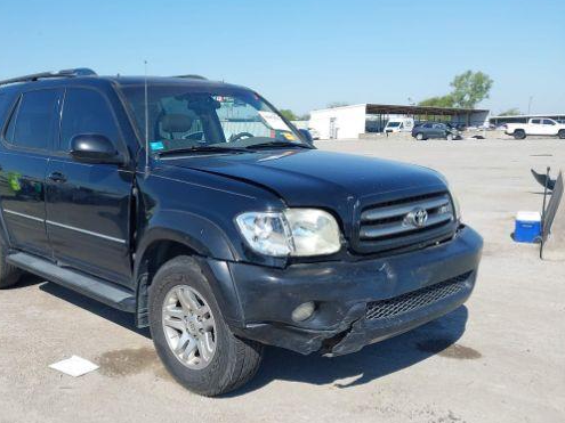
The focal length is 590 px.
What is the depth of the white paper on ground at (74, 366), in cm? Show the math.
Edges: (49, 365), (99, 367)
Physical size ≈ 35.9 cm
Size in the image = √((99 - 49)² + (367 - 365)²) = 50 px
Depth = focal length × physical size / size in the image = 590 × 35.9 / 50 = 423.6 cm
